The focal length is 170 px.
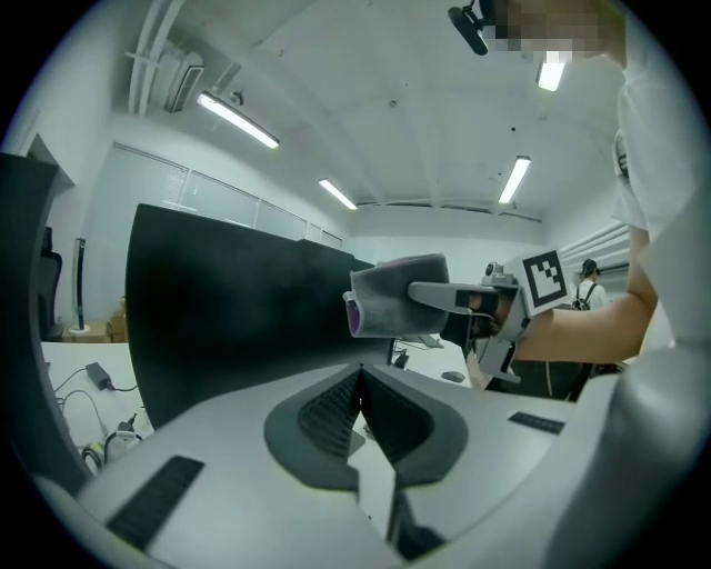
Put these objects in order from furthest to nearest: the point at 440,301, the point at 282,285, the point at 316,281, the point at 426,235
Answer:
the point at 426,235 > the point at 316,281 > the point at 282,285 > the point at 440,301

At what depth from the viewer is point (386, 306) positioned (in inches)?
8.09

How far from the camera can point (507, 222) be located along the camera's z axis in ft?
10.457

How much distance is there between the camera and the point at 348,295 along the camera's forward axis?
9.17 inches

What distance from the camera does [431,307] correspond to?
0.209 meters

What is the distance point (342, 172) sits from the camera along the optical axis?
137.04 inches

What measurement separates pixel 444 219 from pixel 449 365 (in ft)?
13.279

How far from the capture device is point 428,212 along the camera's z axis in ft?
13.347

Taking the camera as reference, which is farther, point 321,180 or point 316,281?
point 321,180

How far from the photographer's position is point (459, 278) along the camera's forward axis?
356.2cm

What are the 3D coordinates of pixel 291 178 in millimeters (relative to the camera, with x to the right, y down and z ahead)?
(-1327, -2075, 2896)

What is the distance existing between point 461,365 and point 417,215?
4172 mm

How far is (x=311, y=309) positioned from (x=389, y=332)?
0.137 m

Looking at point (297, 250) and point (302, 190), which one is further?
point (302, 190)

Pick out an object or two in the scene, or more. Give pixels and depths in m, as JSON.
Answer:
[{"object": "screen", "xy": [239, 307], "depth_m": 0.184}, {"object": "cloth", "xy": [396, 297], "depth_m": 0.216}]

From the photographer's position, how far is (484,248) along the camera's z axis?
3380 millimetres

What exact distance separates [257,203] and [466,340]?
125.93 inches

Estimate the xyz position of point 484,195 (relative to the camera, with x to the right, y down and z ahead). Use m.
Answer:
(2.899, -2.006, 3.046)
